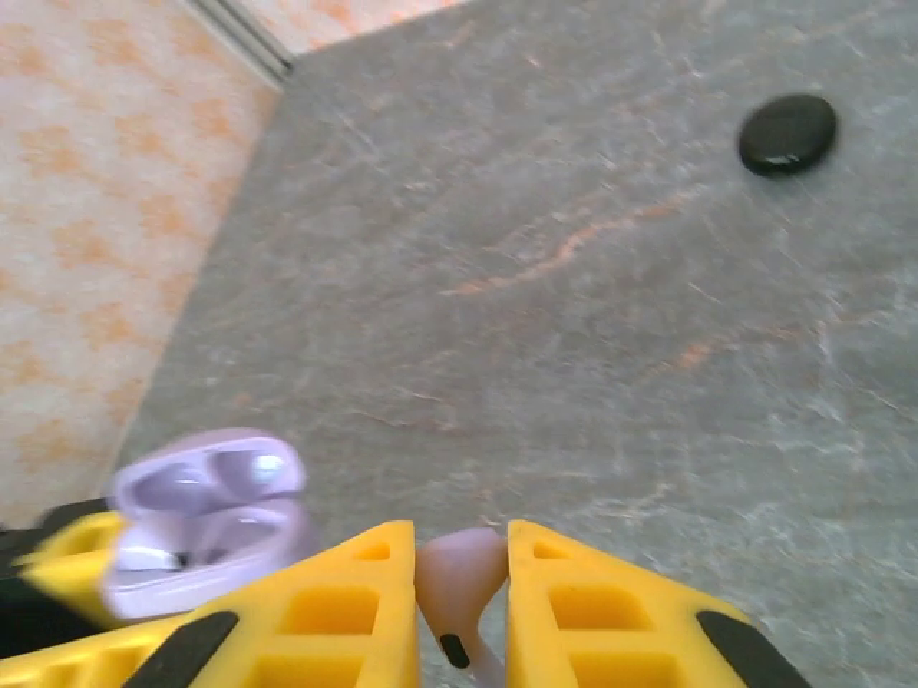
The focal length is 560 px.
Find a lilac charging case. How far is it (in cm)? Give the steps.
Pixel: (224, 488)
Edge pixels: (112, 557), (304, 471)
Size in the image = √((304 − 112)² + (557 − 471)²) = 210 px
Actual size ≈ 4.9 cm
Depth = focal length × actual size ÷ size in the image = 560 × 4.9 ÷ 210 = 13.1 cm
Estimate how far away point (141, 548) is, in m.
0.133
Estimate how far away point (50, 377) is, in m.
0.599
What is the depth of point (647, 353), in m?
0.317
